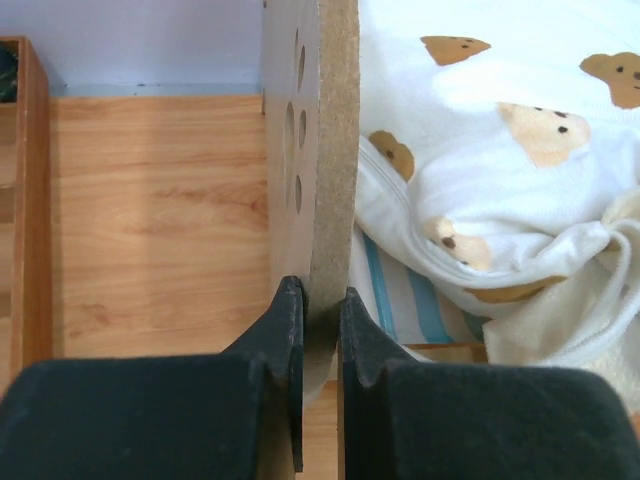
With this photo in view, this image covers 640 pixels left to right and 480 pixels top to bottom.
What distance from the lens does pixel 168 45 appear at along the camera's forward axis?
1.334 feet

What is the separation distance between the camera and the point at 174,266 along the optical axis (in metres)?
0.331

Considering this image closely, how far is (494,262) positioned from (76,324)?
0.296 m

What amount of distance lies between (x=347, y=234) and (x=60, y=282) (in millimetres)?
288

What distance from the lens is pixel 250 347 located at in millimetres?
85

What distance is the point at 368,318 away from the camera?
106mm

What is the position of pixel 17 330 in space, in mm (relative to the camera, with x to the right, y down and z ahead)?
(-194, 54, 242)

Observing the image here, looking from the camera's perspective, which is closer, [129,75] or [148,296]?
[148,296]

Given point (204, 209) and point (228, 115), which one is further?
point (228, 115)

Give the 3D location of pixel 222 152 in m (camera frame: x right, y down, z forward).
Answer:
(-0.106, -0.093, 0.399)

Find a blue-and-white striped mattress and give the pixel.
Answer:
(400,290)

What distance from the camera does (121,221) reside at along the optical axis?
1.119 feet

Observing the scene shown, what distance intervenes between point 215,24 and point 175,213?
0.675 ft

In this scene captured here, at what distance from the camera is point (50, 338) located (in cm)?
28.2

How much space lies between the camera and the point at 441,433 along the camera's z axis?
32mm

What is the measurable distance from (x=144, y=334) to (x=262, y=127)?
24.4 centimetres

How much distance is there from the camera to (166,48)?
1.339 feet

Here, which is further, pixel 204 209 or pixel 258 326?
pixel 204 209
